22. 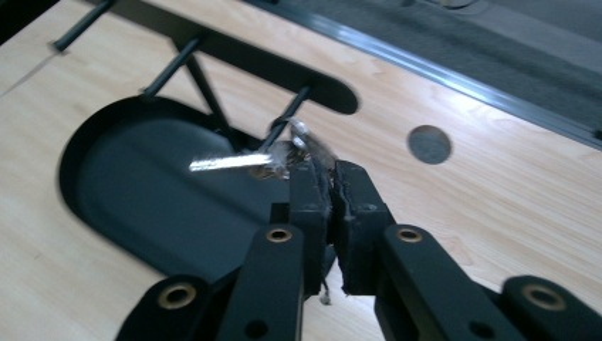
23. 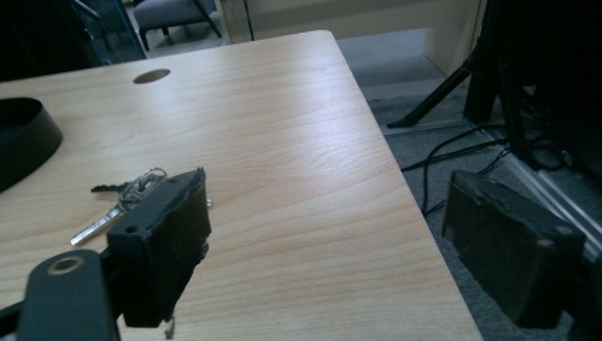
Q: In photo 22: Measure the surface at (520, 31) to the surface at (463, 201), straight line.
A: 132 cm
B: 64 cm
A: A: 132 cm
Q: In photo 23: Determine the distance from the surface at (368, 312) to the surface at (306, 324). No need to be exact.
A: 3 cm
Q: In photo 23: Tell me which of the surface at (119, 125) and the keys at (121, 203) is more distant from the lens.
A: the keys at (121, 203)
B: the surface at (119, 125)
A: B: the surface at (119, 125)
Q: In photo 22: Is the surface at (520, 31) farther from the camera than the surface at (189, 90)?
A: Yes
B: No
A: A: Yes
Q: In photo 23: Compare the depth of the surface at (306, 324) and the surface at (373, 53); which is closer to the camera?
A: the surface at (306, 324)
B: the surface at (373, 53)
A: A: the surface at (306, 324)
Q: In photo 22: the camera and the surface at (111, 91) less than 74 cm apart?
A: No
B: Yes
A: B: Yes
